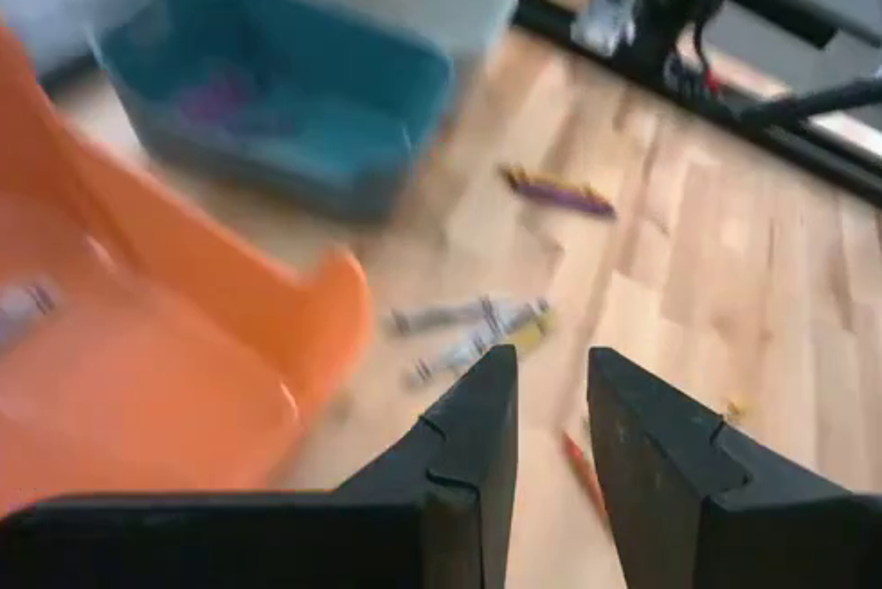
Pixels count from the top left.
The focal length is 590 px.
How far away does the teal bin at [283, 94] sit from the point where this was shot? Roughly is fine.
about 461 millimeters
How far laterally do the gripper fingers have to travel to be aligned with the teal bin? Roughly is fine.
left: 185 millimeters
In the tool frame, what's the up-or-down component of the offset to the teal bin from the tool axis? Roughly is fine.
up: 29 millimeters
